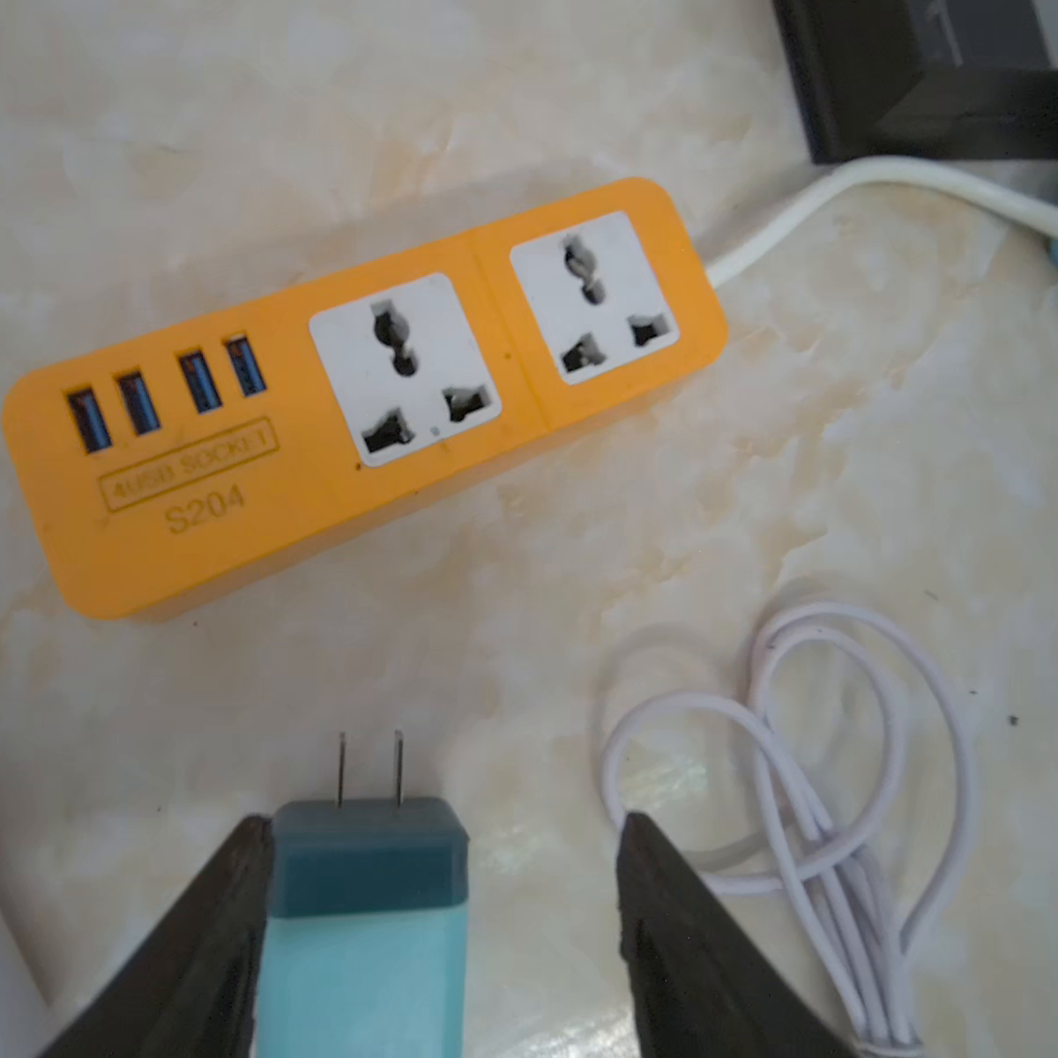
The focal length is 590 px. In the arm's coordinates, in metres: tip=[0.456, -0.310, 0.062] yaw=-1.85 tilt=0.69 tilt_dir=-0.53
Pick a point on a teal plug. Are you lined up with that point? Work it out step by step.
Teal plug: pixel (367, 905)
Going straight down, the gripper lands at: (417, 795)
Gap right in the picture ≈ -0.011 m
Gap up in the picture ≈ -0.015 m
Picture right, in the arm's axes = (cos(yaw), sin(yaw)) = (cos(-1.85), sin(-1.85)) = (-0.276, -0.961)
Picture up, in the arm's axes = (-sin(yaw), cos(yaw)) = (0.961, -0.276)
Move = gap right * picture right + gap up * picture up = -0.011 * (-0.276, -0.961) + (-0.015) * (0.961, -0.276) = (-0.011, 0.015) m
New position = tip + move = (0.456, -0.310) + (-0.011, 0.015) = (0.445, -0.295) m
Length of the move = sqrt((-0.011)^2 + 0.015^2) = 0.019 m
Lined up (within 0.02 m)? 0.019 < 0.02, so yes
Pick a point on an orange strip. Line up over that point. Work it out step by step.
Orange strip: pixel (345, 394)
Going straight down, the gripper lands at: (417, 795)
Gap right in the picture ≈ -0.019 m
Gap up in the picture ≈ 0.078 m
Picture right, in the arm's axes = (cos(yaw), sin(yaw)) = (cos(-1.85), sin(-1.85)) = (-0.276, -0.961)
Picture up, in the arm's axes = (-sin(yaw), cos(yaw)) = (0.961, -0.276)
Move = gap right * picture right + gap up * picture up = -0.019 * (-0.276, -0.961) + 0.078 * (0.961, -0.276) = (0.080, -0.003) m
New position = tip + move = (0.456, -0.310) + (0.080, -0.003) = (0.536, -0.313) m
Length of the move = sqrt(0.080^2 + (-0.003)^2) = 0.080 m
Lined up before moving (within 0.02 m)? 0.080 >= 0.02, so no
